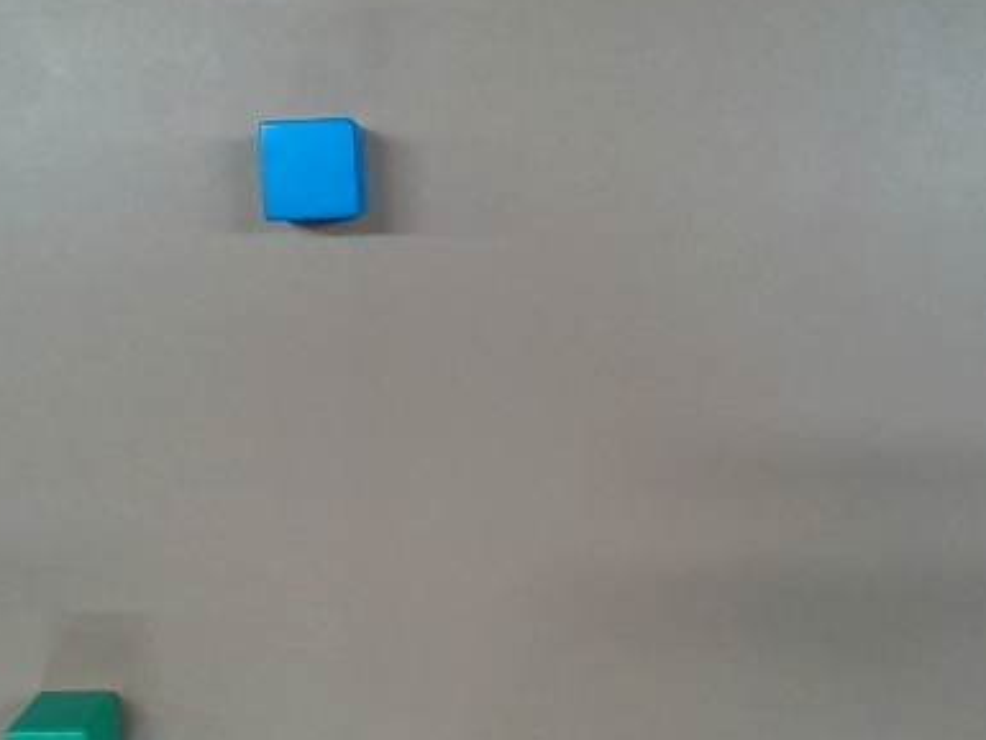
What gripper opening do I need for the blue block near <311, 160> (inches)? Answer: 2.0 inches wide.
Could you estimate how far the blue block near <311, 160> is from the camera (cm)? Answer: Depth: 50.5 centimetres.
